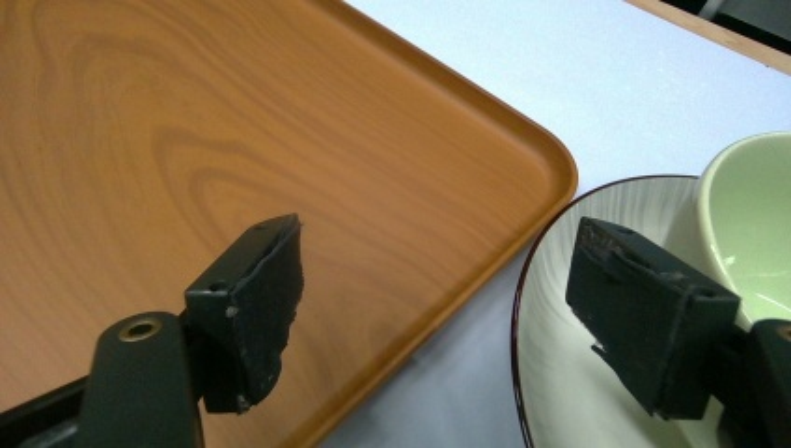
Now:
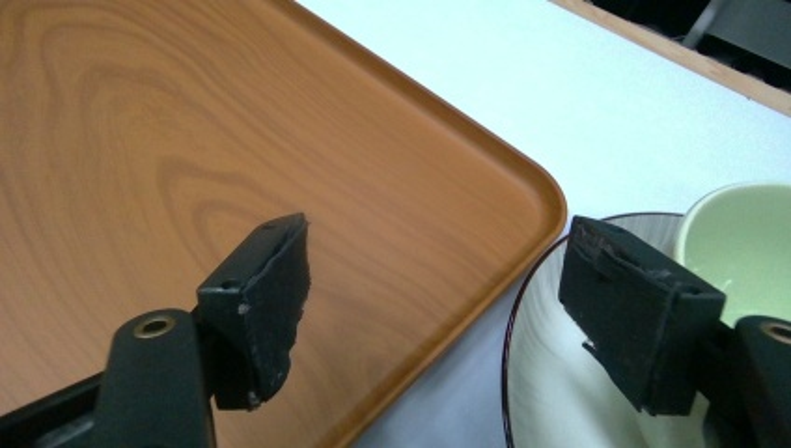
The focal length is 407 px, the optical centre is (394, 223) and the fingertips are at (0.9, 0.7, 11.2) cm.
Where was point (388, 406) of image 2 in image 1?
[393, 371]
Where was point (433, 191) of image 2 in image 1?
[438, 158]
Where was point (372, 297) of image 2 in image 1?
[374, 265]
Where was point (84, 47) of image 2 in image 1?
[77, 18]
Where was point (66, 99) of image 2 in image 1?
[58, 70]
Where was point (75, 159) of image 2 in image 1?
[68, 129]
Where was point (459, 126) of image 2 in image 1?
[465, 93]
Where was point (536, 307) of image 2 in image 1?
[546, 274]
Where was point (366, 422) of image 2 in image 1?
[369, 388]
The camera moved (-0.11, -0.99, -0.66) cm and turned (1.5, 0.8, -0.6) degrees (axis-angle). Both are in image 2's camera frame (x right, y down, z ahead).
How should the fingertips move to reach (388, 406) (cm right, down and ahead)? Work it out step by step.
In image 1: (393, 371)
Lens distortion: small
Without the rotation = (393, 371) rotated by (-1.5, -0.8, 0.6) degrees = (386, 383)
Shift in y = 383 − 406 = -23 px
Pixels from centre = 383 − 223 = 160 px
Depth = (focal length × move down − pixels from centre × move ahead) / shift = (407 × (-0.99) − 160 × (-0.66)) / (-23) = (-402.93 − (-105.6)) / (-23) = -297.33 / (-23) = 12.9 cm
Right of the camera = (x − centre x) × depth / focal length = (388 − 394) × 12.9 / 407 = -0.2 cm
Down from the camera = (y − centre y) × depth / focal length = (406 − 223) × 12.9 / 407 = 5.8 cm
From the fingertips = (right, down, depth) − fingertips = (-0.2, 5.8, 12.9) − (0.9, 0.7, 11.2) = (-1.1, 5.1, 1.7) cm
Between the fingers? no
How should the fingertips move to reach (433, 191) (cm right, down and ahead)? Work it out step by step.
In image 1: (438, 158)
Lens distortion: small
Without the rotation = (438, 158) rotated by (-1.5, -0.8, 0.6) degrees = (433, 169)
Shift in y = 169 − 191 = -22 px
Pixels from centre = 169 − 223 = -54 px
Depth = (focal length × move down − pixels from centre × move ahead) / shift = (407 × (-0.99) − (-54) × (-0.66)) / (-22) = (-402.93 − 35.64) / (-22) = -438.57 / (-22) = 19.9 cm
Right of the camera = (x − centre x) × depth / focal length = (433 − 394) × 19.9 / 407 = 1.9 cm
Down from the camera = (y − centre y) × depth / focal length = (191 − 223) × 19.9 / 407 = -1.6 cm
From the fingertips = (right, down, depth) − fingertips = (1.9, -1.6, 19.9) − (0.9, 0.7, 11.2) = (1.0, -2.3, 8.7) cm
Between the fingers? no
